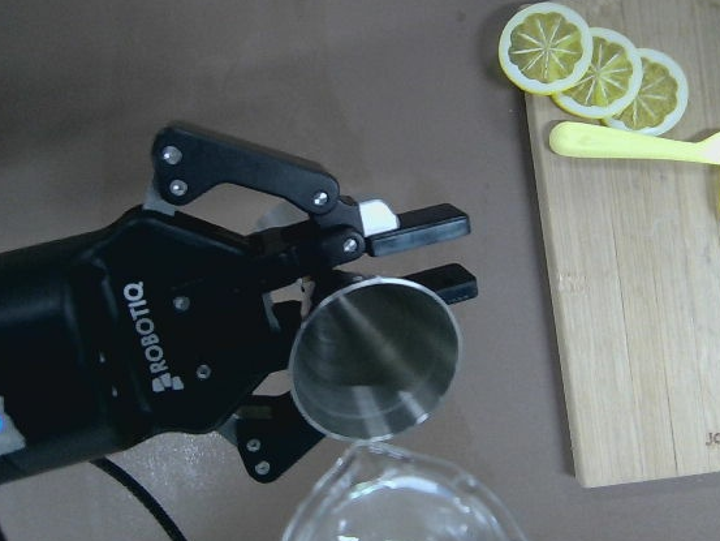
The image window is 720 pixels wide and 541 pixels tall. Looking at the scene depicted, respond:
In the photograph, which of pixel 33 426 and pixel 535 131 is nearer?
pixel 33 426

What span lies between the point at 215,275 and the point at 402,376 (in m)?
0.060

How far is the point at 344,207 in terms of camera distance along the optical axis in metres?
0.174

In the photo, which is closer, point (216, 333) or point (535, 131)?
point (216, 333)

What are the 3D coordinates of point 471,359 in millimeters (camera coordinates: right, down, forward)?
(79, 62, 429)

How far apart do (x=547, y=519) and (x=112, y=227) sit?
1.276ft

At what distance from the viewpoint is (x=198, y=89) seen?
1.363ft

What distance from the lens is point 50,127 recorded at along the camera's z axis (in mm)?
420

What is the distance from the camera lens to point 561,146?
1.286ft

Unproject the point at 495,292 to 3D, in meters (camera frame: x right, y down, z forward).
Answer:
(0.094, 0.015, 0.424)

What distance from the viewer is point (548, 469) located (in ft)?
1.430

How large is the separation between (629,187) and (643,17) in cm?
10.9

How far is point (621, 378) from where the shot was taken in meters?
0.412

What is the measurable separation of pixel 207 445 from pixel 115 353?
0.294 metres

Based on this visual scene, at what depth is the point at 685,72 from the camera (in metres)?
0.392

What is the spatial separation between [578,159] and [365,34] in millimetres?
167

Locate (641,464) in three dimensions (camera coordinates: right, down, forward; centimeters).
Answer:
(19.0, 13.1, 41.7)

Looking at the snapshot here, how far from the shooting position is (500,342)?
0.428 metres

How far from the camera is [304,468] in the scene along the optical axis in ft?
1.443

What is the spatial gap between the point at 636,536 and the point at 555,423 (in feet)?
0.331
